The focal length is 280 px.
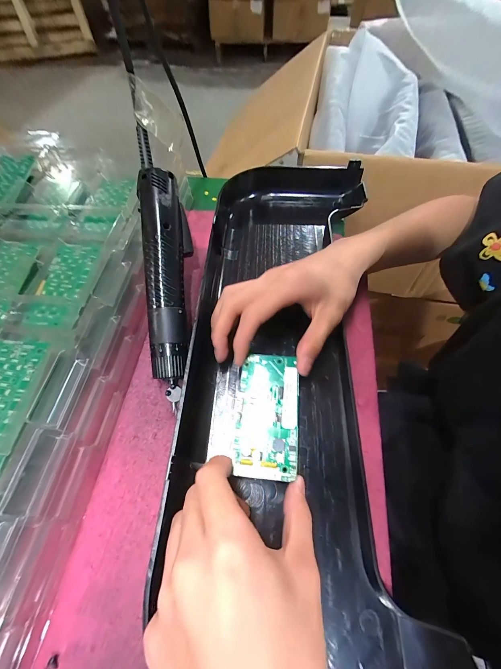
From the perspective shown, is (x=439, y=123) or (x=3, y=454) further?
(x=439, y=123)

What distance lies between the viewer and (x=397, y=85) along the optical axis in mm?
559

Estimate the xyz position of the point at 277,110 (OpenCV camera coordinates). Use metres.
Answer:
(0.058, -0.477, 0.590)

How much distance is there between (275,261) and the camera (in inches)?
13.21

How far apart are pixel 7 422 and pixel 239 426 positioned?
0.541 feet

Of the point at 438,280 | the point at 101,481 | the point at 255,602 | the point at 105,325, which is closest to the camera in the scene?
the point at 255,602

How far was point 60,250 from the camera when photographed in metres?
0.279

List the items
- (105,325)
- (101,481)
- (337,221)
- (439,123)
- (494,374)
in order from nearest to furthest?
(101,481)
(105,325)
(494,374)
(337,221)
(439,123)

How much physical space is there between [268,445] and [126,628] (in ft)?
0.470

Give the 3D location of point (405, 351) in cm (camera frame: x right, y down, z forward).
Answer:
(43.4, 4.8, 77.2)

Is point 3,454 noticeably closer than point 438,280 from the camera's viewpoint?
Yes

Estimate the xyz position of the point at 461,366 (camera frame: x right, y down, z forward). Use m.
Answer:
(0.235, 0.035, 0.308)

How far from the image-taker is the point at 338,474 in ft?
0.712

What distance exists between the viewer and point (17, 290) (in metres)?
0.261

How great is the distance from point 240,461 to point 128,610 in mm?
116

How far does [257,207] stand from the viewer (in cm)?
38.0

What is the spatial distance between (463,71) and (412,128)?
30.3 cm

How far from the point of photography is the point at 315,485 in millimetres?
213

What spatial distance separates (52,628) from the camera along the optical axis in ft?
0.580

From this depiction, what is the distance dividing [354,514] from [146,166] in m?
0.348

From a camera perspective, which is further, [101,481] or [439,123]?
[439,123]

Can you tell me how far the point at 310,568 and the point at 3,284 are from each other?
33.9 centimetres

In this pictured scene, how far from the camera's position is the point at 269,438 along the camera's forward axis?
0.688 ft
